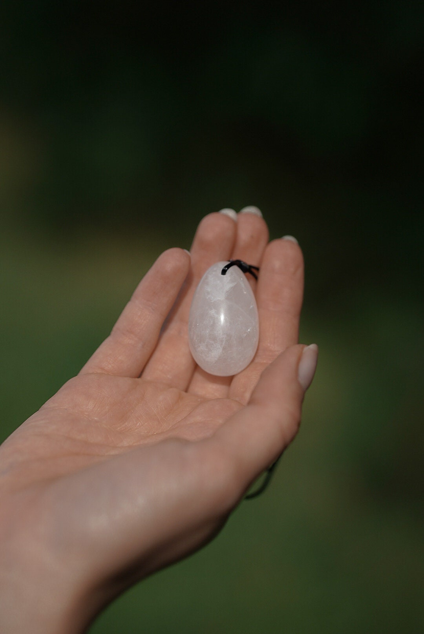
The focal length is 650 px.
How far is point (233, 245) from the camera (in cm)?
26.9
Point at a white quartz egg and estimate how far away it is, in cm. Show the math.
Location: (223, 321)
Opposite edges: (223, 376), (224, 262)
Size in pixels = sqrt((224 - 223)^2 + (376 - 262)^2) = 114 px
True size ≈ 4.1 cm
Depth = focal length * true size / size in pixels = 650 * 4.1 / 114 = 23.4 cm
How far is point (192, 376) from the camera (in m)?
0.247
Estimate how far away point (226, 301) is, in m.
0.236
